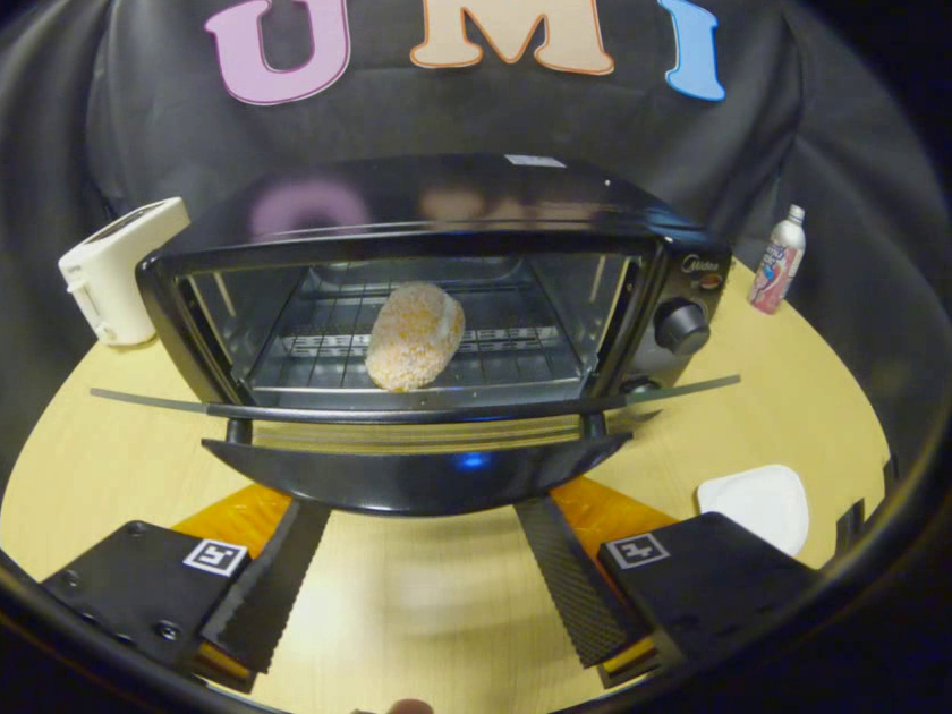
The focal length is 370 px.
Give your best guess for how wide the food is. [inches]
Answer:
Around 2.1 in, I'd say.
